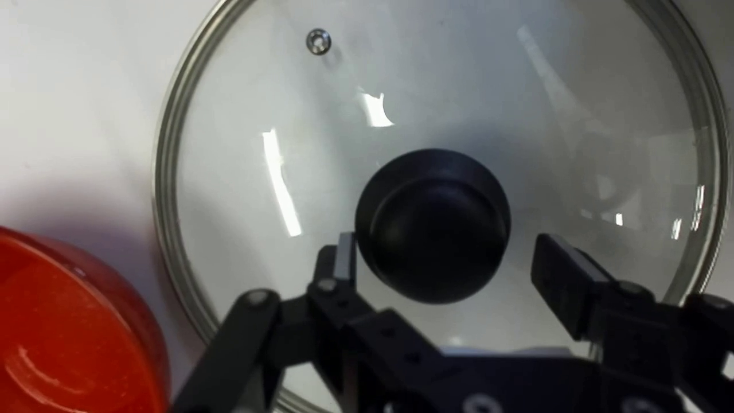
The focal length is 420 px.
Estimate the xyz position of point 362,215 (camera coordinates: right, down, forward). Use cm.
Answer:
(-0.2, 0.3, 15.9)

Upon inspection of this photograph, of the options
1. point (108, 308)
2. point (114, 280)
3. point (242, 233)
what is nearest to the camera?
point (108, 308)

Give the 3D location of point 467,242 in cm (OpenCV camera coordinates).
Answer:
(3.5, 1.2, 14.5)

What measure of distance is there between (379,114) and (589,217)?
0.108m

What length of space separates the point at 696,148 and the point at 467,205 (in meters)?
0.121

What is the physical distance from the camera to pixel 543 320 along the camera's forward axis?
20.8 cm

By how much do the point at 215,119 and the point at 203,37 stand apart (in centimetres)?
3.5

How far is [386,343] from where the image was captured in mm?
92

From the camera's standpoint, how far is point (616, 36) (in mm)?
177

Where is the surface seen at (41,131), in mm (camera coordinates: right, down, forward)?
(-155, -36, 201)

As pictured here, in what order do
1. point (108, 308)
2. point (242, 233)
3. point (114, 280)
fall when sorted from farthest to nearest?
point (242, 233) > point (114, 280) > point (108, 308)

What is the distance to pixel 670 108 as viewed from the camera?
18.1 centimetres

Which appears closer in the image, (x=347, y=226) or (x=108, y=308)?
(x=108, y=308)

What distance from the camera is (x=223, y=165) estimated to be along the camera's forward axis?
0.652 feet

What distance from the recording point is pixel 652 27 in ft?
0.572

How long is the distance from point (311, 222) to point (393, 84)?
0.245 feet

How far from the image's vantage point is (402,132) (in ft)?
0.625

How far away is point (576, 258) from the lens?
0.140 metres

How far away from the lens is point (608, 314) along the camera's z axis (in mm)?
103

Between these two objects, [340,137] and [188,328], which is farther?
[188,328]

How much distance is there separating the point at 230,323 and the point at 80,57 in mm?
162

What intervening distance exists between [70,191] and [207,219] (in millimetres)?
69

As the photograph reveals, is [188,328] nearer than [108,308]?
No
